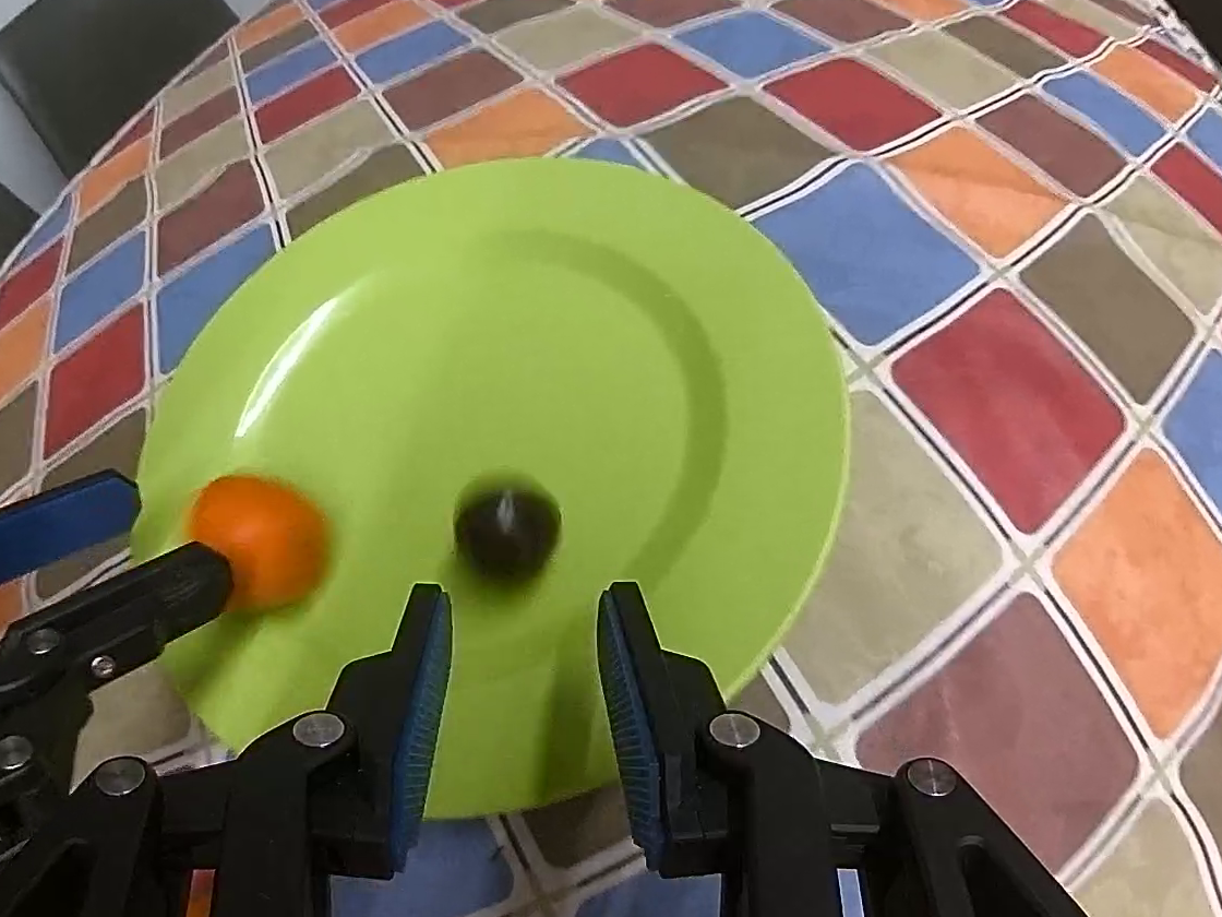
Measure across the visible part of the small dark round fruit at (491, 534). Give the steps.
Physical span ≈ 2.5 cm
Endpoints: (454, 534), (559, 534)
Span in pixels = 559 − 454 = 105 px
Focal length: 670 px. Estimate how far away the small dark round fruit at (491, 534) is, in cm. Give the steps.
Distance from the camera = focal length × physical span ÷ span in pixels = 670 × 2.5 ÷ 105 = 16.0 cm
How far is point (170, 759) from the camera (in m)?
0.17
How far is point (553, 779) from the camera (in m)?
0.13
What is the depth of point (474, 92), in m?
0.33
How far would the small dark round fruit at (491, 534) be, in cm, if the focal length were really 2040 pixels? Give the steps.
Distance from the camera = focal length × physical span ÷ span in pixels = 2040 × 2.5 ÷ 105 = 48.6 cm
